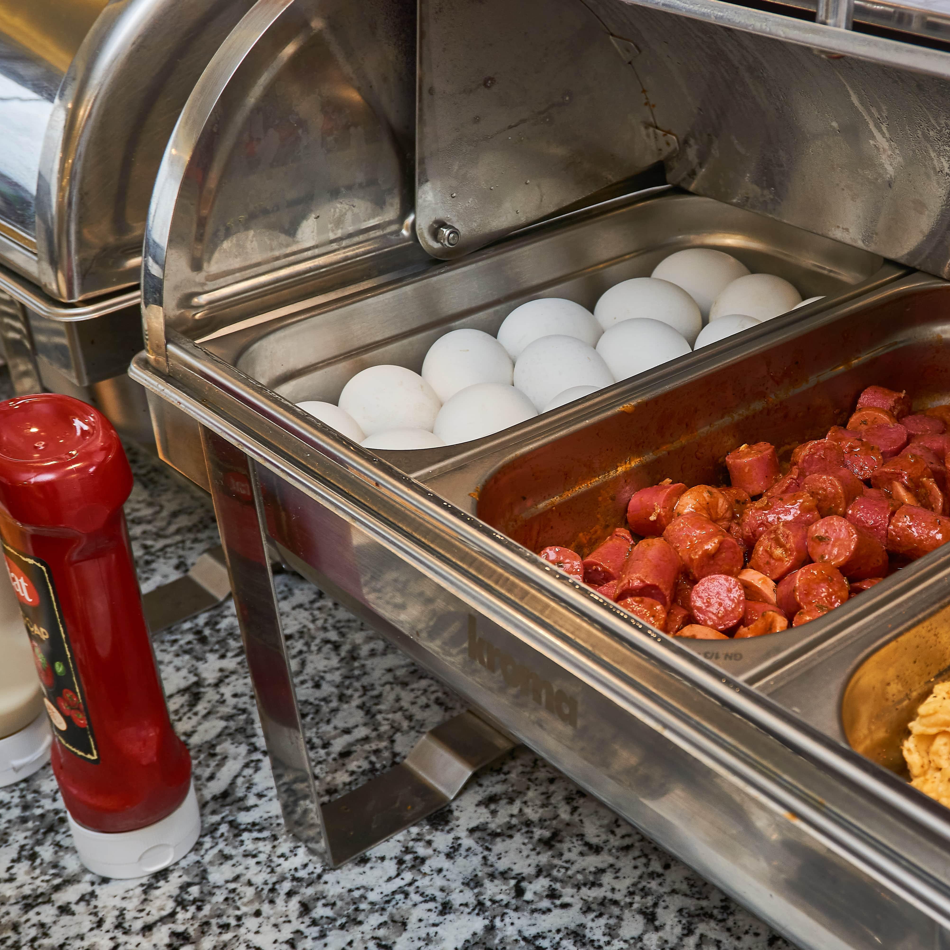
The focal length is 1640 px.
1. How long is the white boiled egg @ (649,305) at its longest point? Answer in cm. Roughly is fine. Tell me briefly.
Estimated 5 cm.
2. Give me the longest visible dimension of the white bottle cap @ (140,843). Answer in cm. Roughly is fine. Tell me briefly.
6 cm end to end.
